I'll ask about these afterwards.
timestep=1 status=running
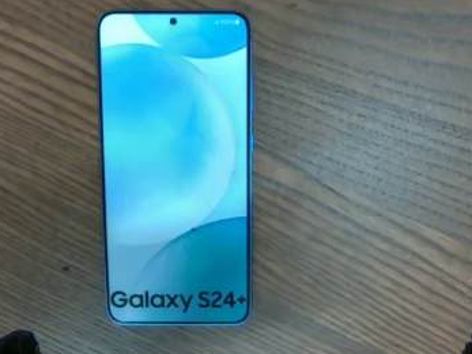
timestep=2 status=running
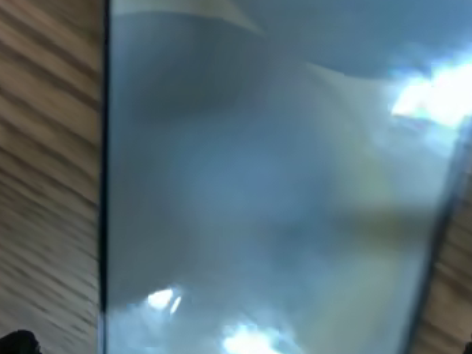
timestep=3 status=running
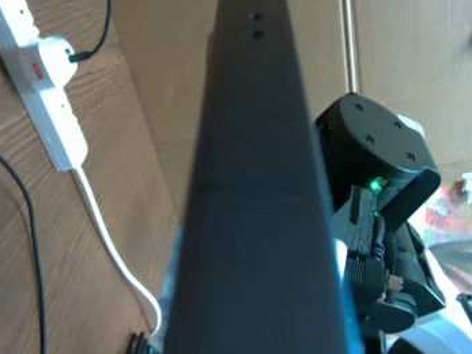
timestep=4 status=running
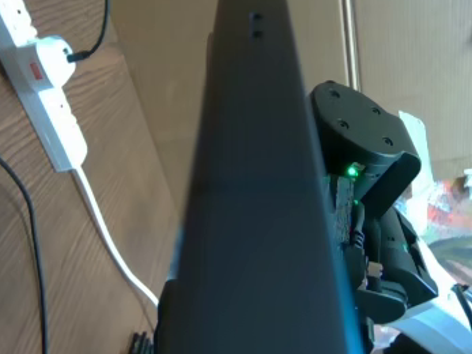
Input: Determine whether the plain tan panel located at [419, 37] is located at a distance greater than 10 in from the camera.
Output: Yes.
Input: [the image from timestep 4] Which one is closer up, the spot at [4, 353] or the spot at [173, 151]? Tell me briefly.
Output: I'd say the spot at [4, 353].
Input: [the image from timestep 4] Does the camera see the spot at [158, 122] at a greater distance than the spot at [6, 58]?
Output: Yes.
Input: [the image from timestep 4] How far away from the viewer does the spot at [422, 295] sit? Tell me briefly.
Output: 11.5 in.
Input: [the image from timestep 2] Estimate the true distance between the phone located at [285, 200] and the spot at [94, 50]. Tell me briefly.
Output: My estimate is 2.1 in.
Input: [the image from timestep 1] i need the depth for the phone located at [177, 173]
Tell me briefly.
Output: Close to 8.8 in.
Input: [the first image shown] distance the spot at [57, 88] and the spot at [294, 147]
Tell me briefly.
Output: Roughly 4.9 in.
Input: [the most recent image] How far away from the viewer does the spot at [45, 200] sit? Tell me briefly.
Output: Roughly 20.4 in from the viewpoint.
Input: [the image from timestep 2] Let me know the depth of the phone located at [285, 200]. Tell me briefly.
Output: Somewhere near 3.8 in.
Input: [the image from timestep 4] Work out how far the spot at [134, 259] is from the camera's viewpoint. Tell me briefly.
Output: That's 29.1 in.
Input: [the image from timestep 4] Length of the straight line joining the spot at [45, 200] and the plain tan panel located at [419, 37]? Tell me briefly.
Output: Close to 28.9 in.
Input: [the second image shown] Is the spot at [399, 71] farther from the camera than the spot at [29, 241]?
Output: No.
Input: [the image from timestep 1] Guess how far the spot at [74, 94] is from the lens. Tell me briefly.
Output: Estimated at 9.2 in.
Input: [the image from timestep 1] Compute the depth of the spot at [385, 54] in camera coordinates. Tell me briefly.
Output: Maybe 9.0 in.
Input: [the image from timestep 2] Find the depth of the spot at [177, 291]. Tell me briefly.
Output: About 4.2 in.
